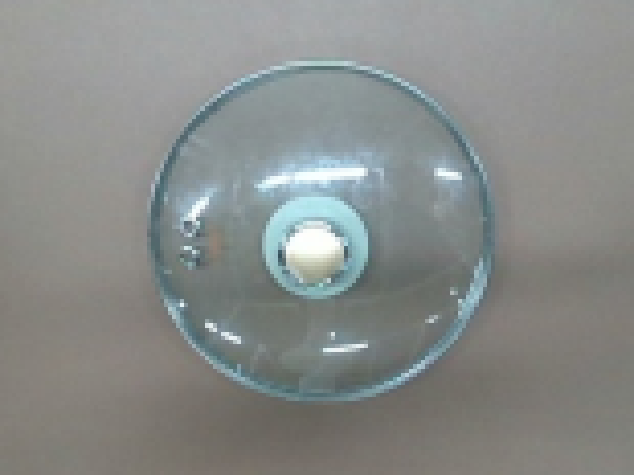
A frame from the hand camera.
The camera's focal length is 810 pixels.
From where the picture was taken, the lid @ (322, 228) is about 0.528 meters away.
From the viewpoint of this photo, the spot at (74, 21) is 0.545 meters away.
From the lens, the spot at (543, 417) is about 0.585 meters away.
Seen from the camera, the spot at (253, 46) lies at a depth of 0.546 meters.
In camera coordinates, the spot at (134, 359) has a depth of 0.585 meters.
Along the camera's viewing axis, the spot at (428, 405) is 0.586 meters out.
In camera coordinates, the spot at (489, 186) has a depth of 0.553 meters.
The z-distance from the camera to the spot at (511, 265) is 0.567 meters.
